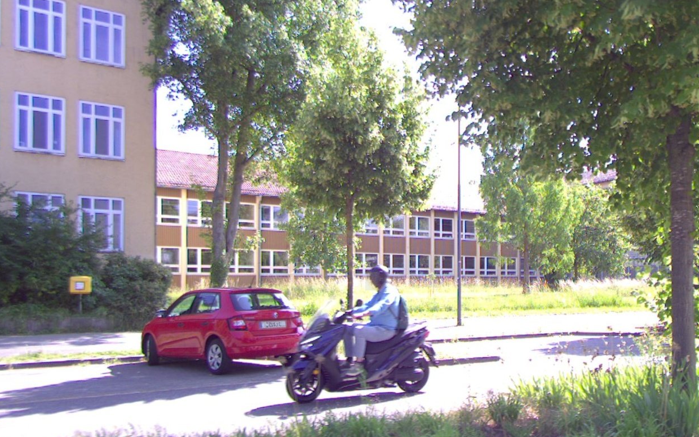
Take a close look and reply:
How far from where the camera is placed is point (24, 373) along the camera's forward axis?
10876mm

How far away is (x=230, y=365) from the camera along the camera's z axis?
10804mm

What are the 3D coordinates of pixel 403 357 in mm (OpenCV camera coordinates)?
(723, 1780, 7272)

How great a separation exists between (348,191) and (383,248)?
39963 millimetres

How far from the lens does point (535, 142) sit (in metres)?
5.01

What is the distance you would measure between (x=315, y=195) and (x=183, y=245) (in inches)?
1348

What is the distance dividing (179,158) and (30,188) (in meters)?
33.2

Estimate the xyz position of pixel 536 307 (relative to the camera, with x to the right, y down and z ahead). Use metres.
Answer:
(8.63, 3.87, 24.46)

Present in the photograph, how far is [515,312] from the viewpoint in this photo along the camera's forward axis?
22822 mm

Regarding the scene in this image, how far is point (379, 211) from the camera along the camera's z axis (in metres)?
11.5

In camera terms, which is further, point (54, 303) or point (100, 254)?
point (100, 254)

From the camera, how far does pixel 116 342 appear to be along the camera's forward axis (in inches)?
562

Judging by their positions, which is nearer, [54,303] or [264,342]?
[264,342]

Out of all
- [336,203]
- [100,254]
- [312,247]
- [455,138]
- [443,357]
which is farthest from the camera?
[312,247]

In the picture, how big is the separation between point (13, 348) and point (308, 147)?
26.0 ft

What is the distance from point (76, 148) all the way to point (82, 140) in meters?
0.62

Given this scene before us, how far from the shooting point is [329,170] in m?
11.2

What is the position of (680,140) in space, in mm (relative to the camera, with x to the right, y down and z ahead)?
(2971, -688, 4715)

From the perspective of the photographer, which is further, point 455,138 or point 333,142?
point 333,142

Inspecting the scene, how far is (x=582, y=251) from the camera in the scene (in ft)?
132

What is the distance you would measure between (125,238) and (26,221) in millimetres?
6165

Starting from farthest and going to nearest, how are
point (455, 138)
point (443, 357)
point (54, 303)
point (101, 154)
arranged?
point (101, 154), point (54, 303), point (443, 357), point (455, 138)

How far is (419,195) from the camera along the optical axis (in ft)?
39.7
